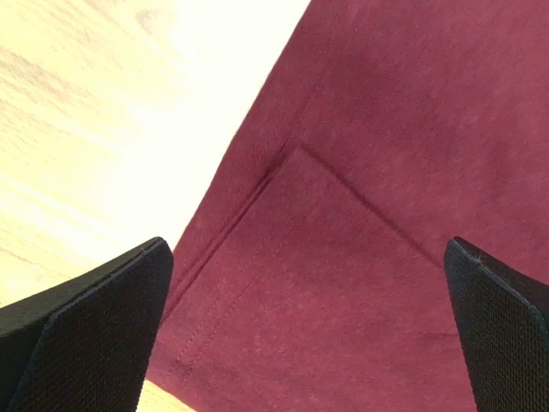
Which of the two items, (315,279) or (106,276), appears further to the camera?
(315,279)

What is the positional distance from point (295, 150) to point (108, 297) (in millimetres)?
110

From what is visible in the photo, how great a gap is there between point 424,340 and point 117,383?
14.7cm

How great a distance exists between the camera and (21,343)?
8.3 centimetres

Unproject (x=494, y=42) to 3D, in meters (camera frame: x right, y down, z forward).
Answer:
(0.085, -0.063, 0.178)

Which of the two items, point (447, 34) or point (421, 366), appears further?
point (421, 366)

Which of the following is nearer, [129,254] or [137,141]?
[129,254]

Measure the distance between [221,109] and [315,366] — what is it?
0.127 meters

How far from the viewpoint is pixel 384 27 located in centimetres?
18.3

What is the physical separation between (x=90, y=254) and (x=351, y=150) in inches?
5.08

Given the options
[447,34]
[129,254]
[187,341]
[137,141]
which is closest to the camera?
[129,254]

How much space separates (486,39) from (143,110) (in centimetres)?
14.2

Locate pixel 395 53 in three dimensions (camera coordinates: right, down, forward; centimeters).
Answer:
(4.8, -6.0, 18.5)

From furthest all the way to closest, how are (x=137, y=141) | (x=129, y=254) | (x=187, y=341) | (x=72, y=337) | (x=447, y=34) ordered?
1. (x=187, y=341)
2. (x=137, y=141)
3. (x=447, y=34)
4. (x=129, y=254)
5. (x=72, y=337)

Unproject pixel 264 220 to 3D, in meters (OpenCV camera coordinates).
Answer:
(-0.004, 0.006, 0.214)

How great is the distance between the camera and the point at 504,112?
0.604 ft

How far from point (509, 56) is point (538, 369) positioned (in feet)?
0.449

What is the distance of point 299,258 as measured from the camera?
0.217 metres

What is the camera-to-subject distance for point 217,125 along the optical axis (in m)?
0.206

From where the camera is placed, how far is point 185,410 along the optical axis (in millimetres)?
250

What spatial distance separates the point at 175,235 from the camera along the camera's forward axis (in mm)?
223

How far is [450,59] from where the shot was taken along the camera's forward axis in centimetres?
18.2

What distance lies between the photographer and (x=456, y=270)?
0.136m
